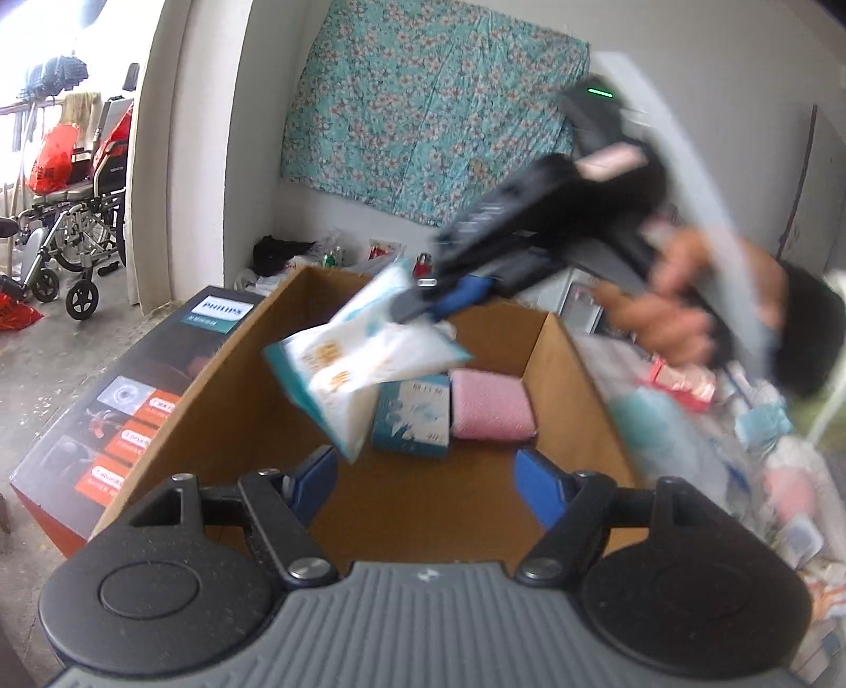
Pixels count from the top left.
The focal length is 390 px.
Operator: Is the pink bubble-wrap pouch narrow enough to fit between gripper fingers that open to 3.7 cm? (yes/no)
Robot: no
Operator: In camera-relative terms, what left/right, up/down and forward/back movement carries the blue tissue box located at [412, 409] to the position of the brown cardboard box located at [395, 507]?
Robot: left 1.2 cm, down 7.1 cm, back 7.5 cm
